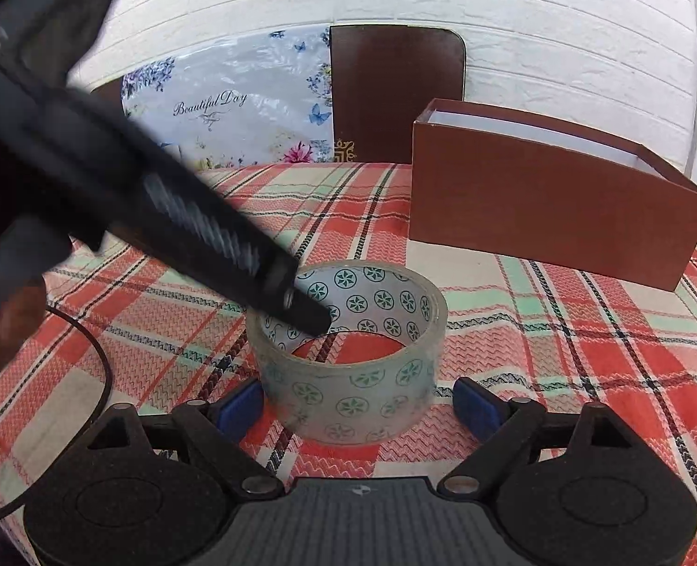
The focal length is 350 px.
[request] Can you measure the dark brown board @ x=395, y=90 to the open brown box @ x=544, y=207?
[reply] 35.2 cm
[request] Distance of the dark brown board @ x=395, y=90 from the lens?
[reply] 48.3 cm
[request] Let me know the depth of the open brown box @ x=544, y=207.
[reply] 24.1 cm
[request] Hey, which is nearer the camera, the plaid tablecloth @ x=567, y=346 or the spot at pixel x=501, y=458?
[reply] The spot at pixel x=501, y=458
